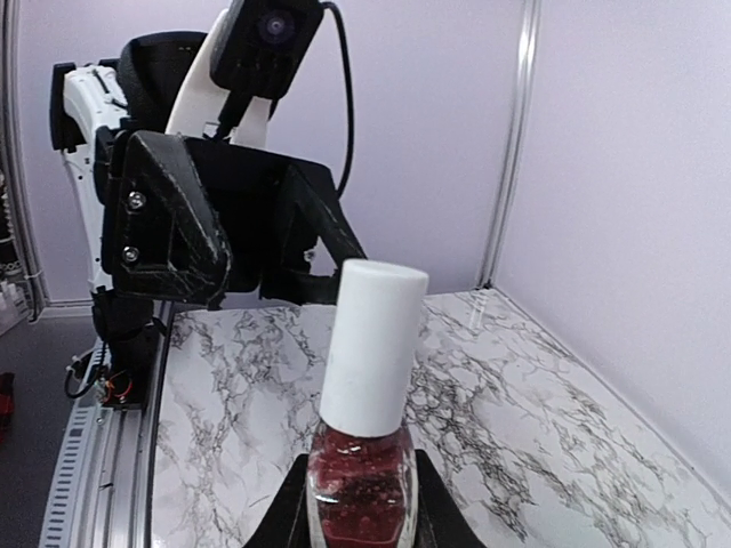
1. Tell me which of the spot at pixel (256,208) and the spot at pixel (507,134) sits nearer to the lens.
I'd say the spot at pixel (256,208).
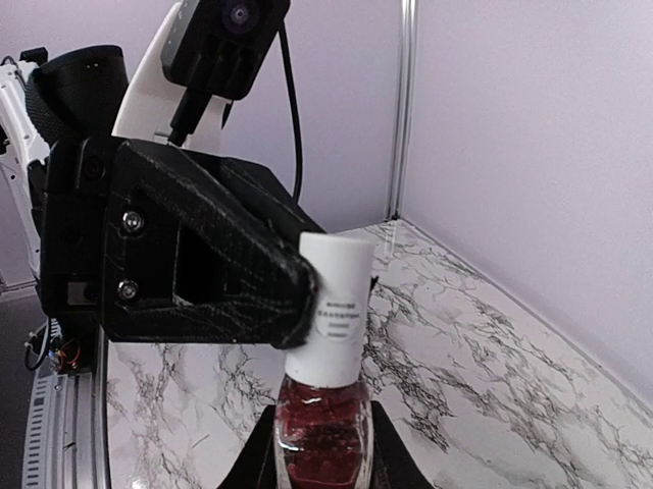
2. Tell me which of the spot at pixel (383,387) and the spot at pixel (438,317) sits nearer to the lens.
I'd say the spot at pixel (383,387).
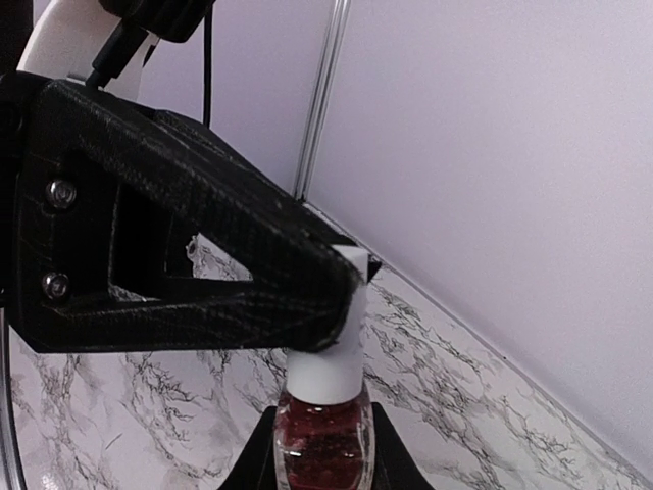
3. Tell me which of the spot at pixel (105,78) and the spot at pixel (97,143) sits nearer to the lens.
I'd say the spot at pixel (97,143).
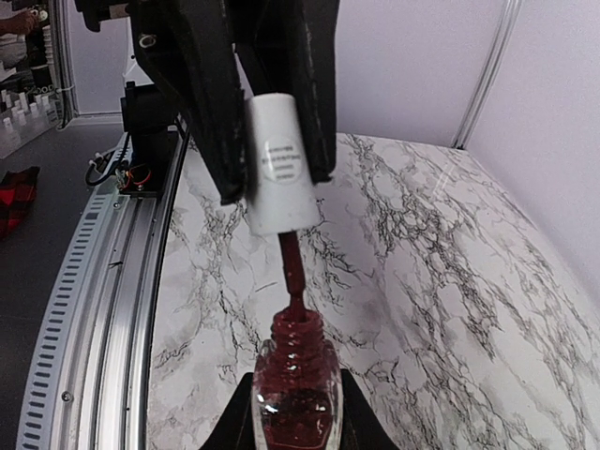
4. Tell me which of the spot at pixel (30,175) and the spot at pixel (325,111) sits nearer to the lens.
I'd say the spot at pixel (325,111).
